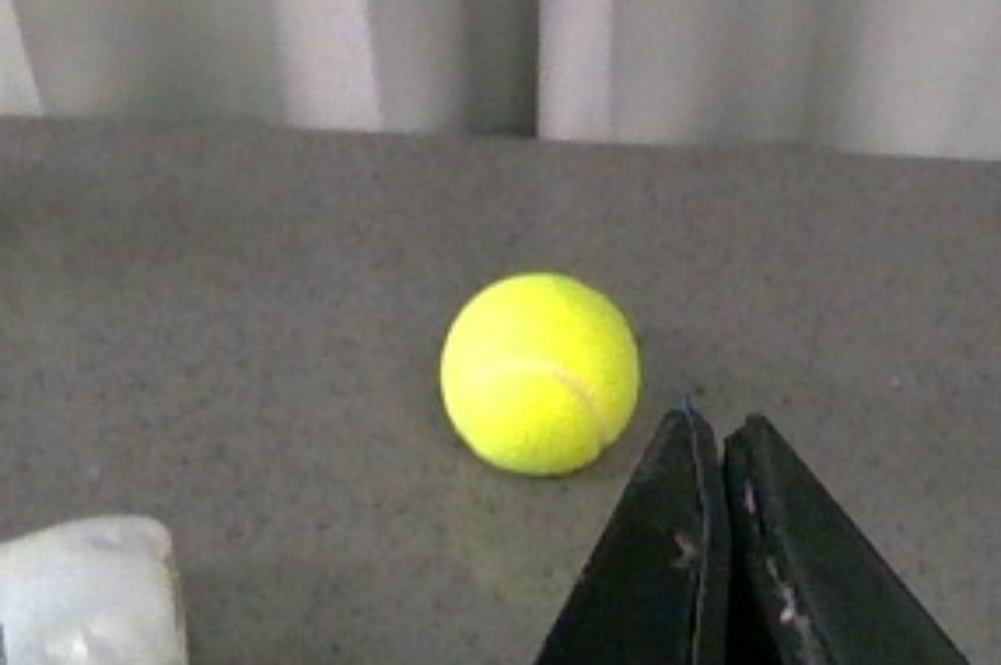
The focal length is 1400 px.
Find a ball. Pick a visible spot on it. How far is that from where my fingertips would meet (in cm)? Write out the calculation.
Where the fingertips would meet: at (681, 452), depth ≈ 10.0 cm
Ball: at (544, 358), depth ≈ 45.0 cm
Forward = object depth − fingertip depth = 45.0 − 10.0 = 35.0 cm
Right of the fingertips ≈ -1.7 cm
Down from the fingertips ≈ 4.8 cm
Distance = √(forward² + right² + down²) = √(35.0² + (-1.7)² + 4.8²) = 35.4 cm
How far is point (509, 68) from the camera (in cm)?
69.4
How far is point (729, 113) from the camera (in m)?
0.691
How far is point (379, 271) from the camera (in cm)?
58.3
